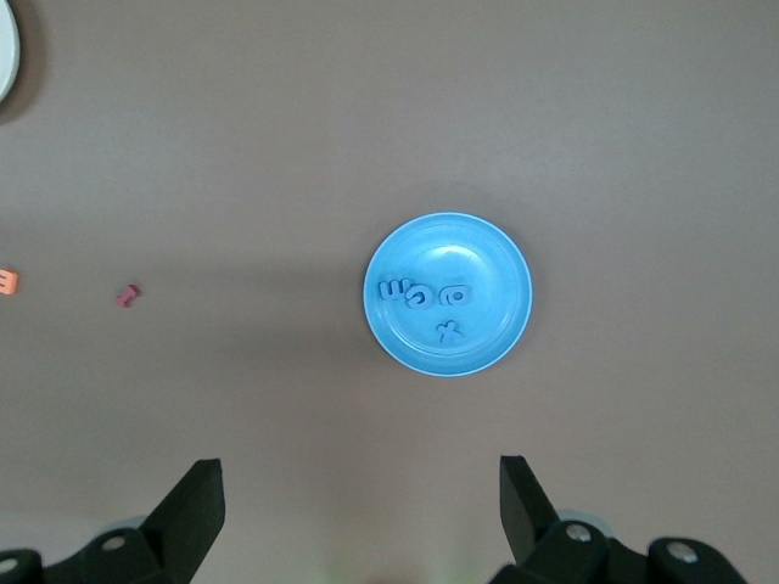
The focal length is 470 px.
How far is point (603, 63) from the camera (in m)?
0.517
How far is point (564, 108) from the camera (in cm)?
53.0
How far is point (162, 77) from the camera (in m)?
0.569
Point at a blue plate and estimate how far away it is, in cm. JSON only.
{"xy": [447, 292], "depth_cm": 57.5}
